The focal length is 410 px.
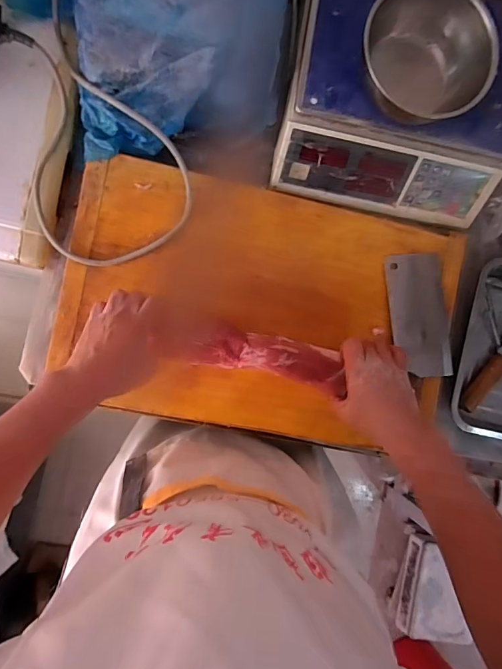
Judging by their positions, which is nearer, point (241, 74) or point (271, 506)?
point (271, 506)

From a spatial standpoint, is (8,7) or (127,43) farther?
(8,7)

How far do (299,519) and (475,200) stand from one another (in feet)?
1.786

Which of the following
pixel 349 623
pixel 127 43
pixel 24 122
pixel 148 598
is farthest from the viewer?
pixel 24 122

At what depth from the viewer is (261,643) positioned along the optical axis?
20.3 cm

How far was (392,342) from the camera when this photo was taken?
63.7cm

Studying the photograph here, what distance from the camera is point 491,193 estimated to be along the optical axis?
0.635 m

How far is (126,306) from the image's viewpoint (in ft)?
1.676

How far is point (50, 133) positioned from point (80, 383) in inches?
14.44

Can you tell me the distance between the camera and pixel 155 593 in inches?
9.67

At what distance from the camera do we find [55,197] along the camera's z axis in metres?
0.585

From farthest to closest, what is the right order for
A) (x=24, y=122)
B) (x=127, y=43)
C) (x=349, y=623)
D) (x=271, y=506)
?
(x=24, y=122)
(x=127, y=43)
(x=271, y=506)
(x=349, y=623)

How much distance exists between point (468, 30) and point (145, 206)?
0.460 m

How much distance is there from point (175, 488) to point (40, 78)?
1.950 ft

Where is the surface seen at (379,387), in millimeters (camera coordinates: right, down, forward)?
(157, 65, 504)

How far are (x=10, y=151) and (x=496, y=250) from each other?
805 millimetres

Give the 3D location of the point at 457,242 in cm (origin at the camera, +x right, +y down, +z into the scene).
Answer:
(32.7, -14.7, 65.2)

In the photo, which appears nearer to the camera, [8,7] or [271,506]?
[271,506]

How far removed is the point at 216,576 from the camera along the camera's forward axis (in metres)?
0.249

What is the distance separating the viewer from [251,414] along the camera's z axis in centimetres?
62.3

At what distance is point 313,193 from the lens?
63.0 cm

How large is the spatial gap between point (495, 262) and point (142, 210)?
0.571 m

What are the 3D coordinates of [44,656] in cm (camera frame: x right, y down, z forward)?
(-10.6, 16.4, 21.0)
